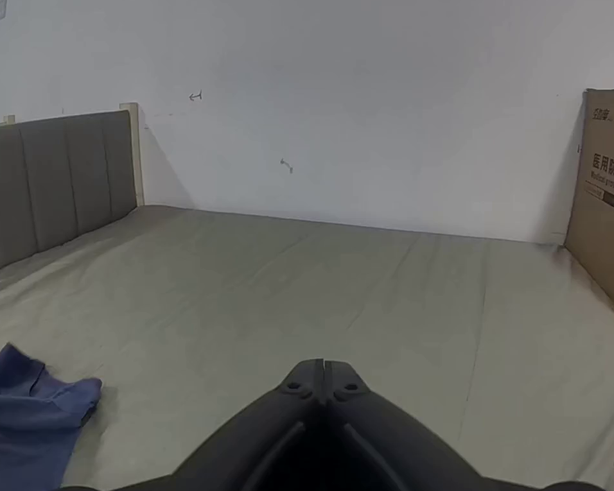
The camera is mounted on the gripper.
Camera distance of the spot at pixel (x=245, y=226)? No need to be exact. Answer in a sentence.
From the look of it, the spot at pixel (x=245, y=226) is 1.10 m from the camera.

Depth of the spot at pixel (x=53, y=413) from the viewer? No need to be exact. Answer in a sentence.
Looking through the camera, the spot at pixel (x=53, y=413) is about 0.38 m away.

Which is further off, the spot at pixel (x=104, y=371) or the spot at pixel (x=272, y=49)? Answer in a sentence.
In this photo, of the spot at pixel (x=104, y=371) and the spot at pixel (x=272, y=49), the more distant one is the spot at pixel (x=272, y=49).

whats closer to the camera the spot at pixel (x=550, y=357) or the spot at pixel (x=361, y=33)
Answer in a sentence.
Of the spot at pixel (x=550, y=357) and the spot at pixel (x=361, y=33), nearest the camera position is the spot at pixel (x=550, y=357).

